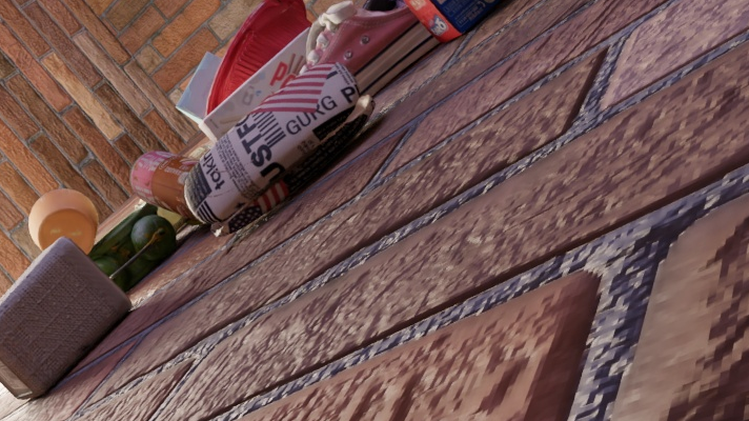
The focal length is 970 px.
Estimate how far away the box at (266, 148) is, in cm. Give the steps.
Endpoints: (195, 218), (356, 80)
Real size ≈ 16.4 cm
Size in pixels = sqrt((356 - 195)^2 + (218 - 80)^2) = 212 px
Depth = focal length * real size / size in pixels = 970 * 16.4 / 212 = 75.0 cm
